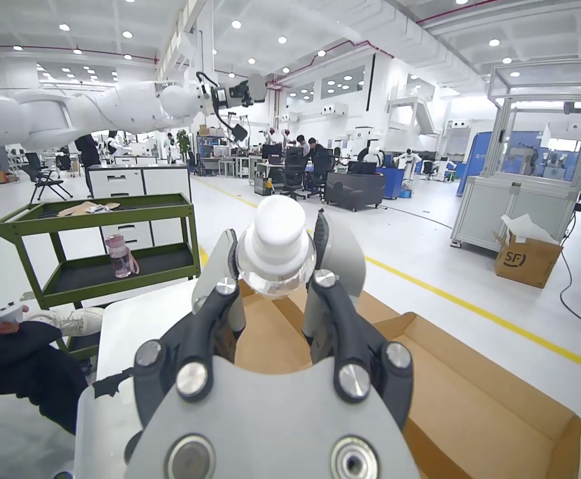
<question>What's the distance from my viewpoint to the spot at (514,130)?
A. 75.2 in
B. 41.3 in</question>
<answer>A</answer>
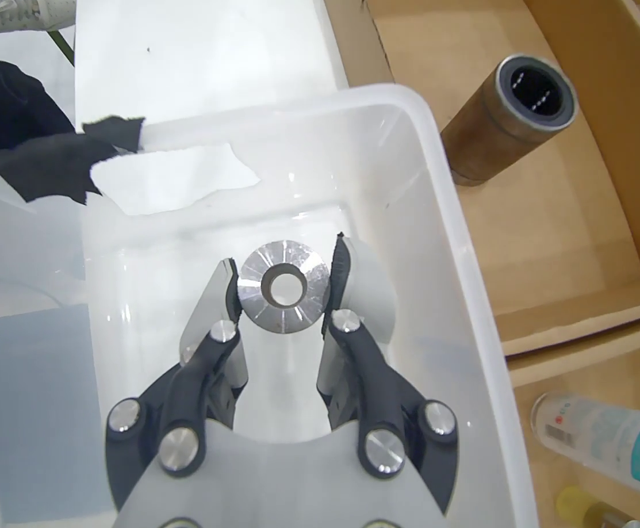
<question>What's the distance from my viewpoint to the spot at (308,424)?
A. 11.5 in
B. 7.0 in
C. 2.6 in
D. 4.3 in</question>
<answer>B</answer>
